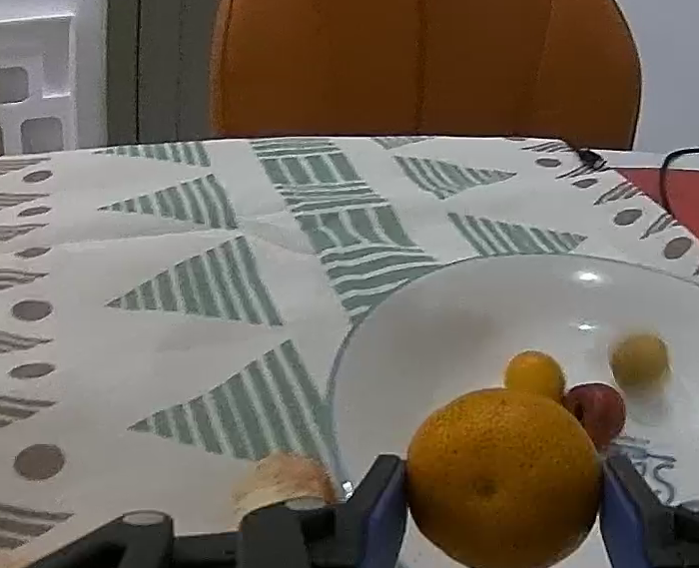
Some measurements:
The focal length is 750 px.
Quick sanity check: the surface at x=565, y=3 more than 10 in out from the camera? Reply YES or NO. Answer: YES
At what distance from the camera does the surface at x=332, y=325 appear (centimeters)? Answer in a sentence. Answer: Seen from the camera, the surface at x=332, y=325 lies at a depth of 32 cm.
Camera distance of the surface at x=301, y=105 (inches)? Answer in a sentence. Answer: In this image, the depth of the surface at x=301, y=105 is roughly 26 in.
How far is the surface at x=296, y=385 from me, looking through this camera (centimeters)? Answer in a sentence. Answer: The range from the camera to the surface at x=296, y=385 is 29 cm.
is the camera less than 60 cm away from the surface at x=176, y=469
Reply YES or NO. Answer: YES
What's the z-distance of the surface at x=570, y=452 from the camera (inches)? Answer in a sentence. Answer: Relative to the camera, the surface at x=570, y=452 sits at a depth of 5 in.
